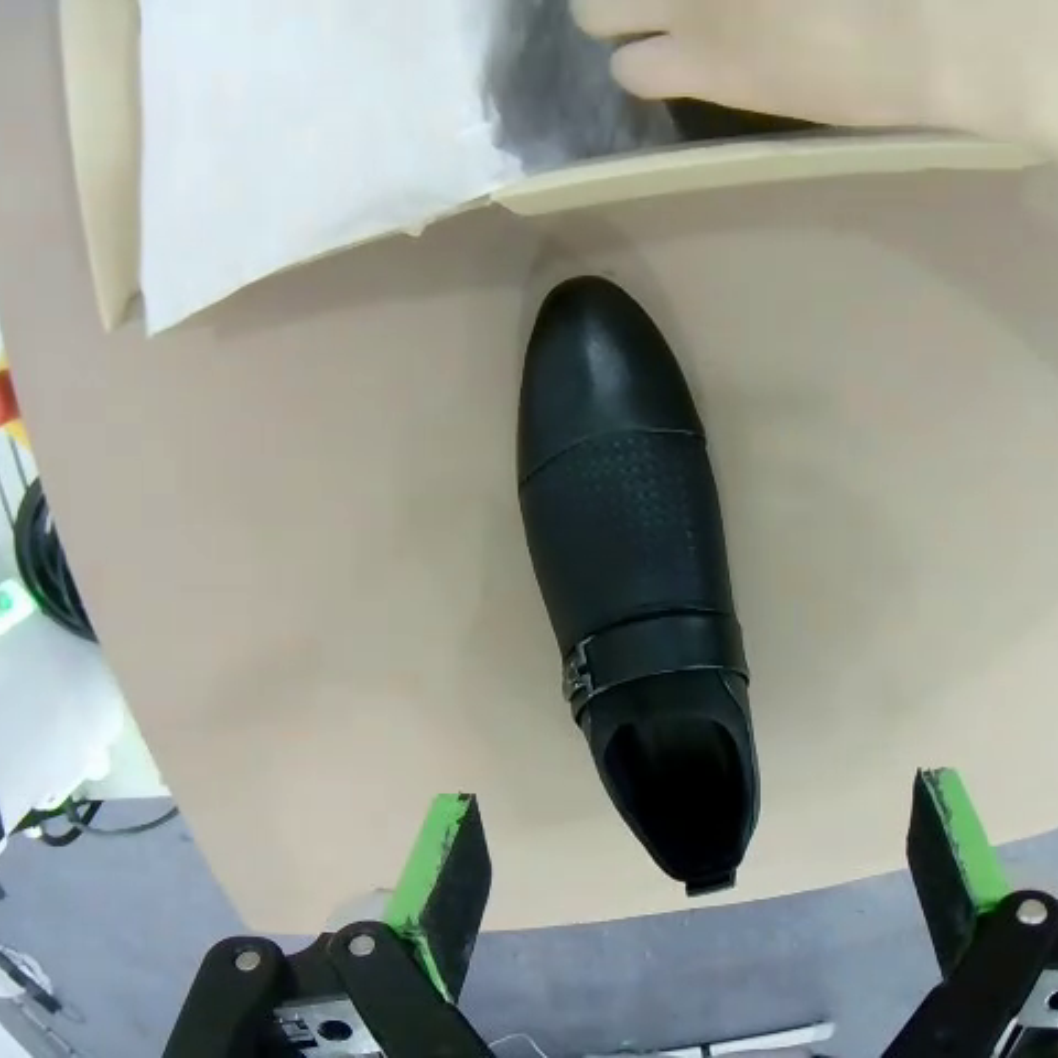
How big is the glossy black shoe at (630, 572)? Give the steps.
True span: about 25.4 cm
Opposite edges: (580, 278), (685, 886)
Span in pixels = sqrt((685 - 580)^2 + (886 - 278)^2) = 617 px
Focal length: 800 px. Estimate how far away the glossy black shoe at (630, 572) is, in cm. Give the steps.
Distance from the camera = focal length * true span / span in pixels = 800 * 25.4 / 617 = 32.9 cm
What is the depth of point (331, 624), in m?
0.399
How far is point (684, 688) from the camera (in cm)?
29.3
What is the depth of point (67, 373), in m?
0.360
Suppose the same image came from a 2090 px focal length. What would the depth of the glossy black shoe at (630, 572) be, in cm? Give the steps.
Distance from the camera = focal length * true span / span in pixels = 2090 * 25.4 / 617 = 86.0 cm
